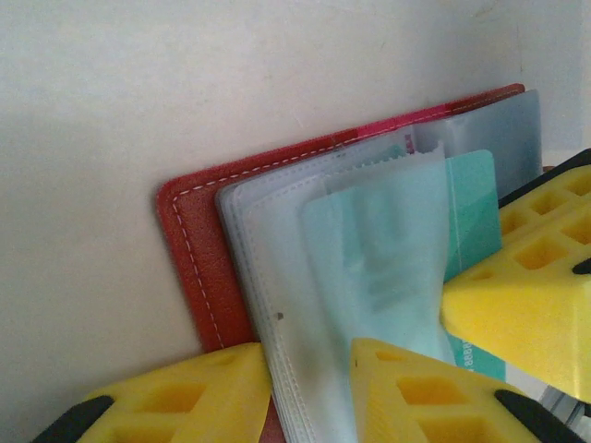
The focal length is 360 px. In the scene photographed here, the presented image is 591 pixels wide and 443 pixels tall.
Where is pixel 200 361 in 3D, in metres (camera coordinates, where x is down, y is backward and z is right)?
(0.030, -0.077, -0.020)

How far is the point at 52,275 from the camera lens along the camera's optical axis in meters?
0.06

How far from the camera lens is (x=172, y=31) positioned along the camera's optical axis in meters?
0.07

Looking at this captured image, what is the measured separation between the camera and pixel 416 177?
9.8 centimetres

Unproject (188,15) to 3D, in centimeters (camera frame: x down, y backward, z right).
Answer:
(-4.1, -7.2, -2.1)

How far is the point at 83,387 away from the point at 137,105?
5.4cm

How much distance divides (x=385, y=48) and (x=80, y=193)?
8.9 centimetres

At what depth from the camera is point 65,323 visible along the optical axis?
65mm

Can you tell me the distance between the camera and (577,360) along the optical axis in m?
0.08

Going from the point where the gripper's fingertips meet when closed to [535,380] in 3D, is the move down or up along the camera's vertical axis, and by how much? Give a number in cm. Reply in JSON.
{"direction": "down", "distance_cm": 5.8}

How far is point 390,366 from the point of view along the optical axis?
0.07 metres

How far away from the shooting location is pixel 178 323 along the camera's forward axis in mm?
77

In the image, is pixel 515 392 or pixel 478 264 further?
pixel 478 264

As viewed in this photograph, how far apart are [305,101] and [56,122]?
2.12 inches

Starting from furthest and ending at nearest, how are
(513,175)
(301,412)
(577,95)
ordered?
1. (577,95)
2. (513,175)
3. (301,412)

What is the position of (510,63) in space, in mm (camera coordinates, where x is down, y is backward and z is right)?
(-66, -150, 89)

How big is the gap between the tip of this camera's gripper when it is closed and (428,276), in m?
0.04

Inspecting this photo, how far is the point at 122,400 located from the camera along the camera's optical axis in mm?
62

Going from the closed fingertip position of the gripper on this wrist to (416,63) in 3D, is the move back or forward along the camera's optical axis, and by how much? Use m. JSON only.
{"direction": "forward", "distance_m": 0.021}

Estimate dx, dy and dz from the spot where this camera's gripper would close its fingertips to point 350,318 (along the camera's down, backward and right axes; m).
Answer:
(-0.009, -0.002, 0.013)

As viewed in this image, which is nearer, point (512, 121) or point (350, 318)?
point (350, 318)

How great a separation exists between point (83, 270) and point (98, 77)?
3.5 centimetres

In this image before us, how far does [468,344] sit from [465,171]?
2.21 inches

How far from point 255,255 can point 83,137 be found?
0.04 meters

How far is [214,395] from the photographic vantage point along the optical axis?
0.06 m

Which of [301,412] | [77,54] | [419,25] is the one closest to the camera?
[77,54]
